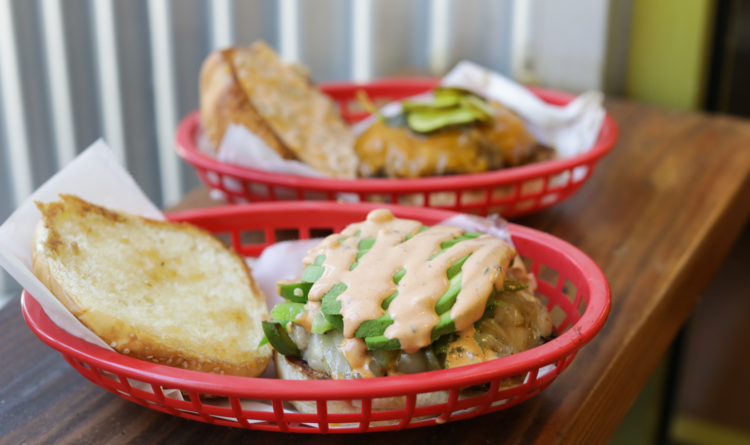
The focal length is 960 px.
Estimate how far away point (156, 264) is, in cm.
44.7
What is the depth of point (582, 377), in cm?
42.7
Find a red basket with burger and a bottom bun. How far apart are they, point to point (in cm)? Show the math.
Red basket with burger: pixel (310, 304), depth ≈ 38.8 cm
Bottom bun: pixel (377, 404), depth ≈ 37.0 cm
Difference across the image ≈ 4.6 cm
Depth difference = 38.8 - 37.0 = 1.8 cm
Distance = sqrt(difference across the image^2 + depth difference^2) = sqrt(4.6^2 + 1.8^2) = 4.9 cm
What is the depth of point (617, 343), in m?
0.455
